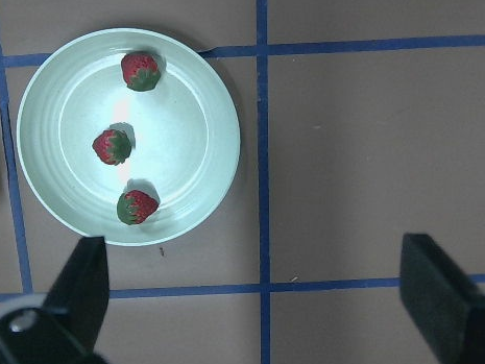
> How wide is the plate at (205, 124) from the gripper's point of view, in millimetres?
My estimate is 197 millimetres.
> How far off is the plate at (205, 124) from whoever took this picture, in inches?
Looks like 17.5 inches.
